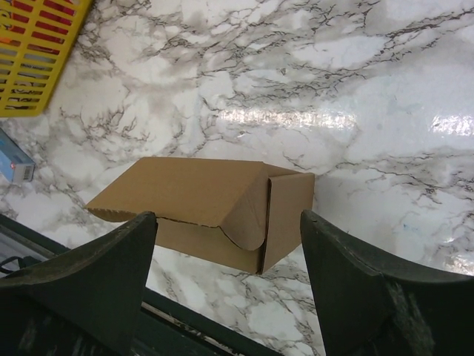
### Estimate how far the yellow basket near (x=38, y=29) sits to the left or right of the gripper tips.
left by 24.6 cm

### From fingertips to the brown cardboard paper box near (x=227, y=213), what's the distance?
0.8 cm

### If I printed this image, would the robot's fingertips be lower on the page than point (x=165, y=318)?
nope

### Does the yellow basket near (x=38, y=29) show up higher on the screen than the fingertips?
yep

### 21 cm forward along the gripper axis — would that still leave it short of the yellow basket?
yep

